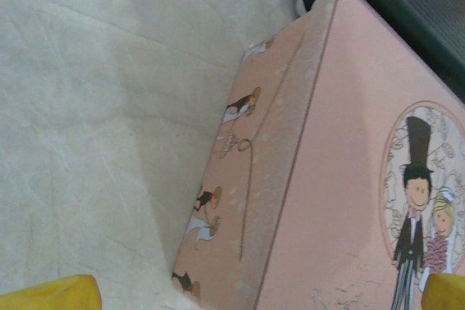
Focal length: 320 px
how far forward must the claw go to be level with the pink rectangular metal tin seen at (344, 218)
0.06 metres.

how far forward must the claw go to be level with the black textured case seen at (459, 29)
0.22 metres.

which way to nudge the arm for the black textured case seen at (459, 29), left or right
Right.

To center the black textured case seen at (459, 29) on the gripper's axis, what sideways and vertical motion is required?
Right 0.17 metres, up 0.06 metres.

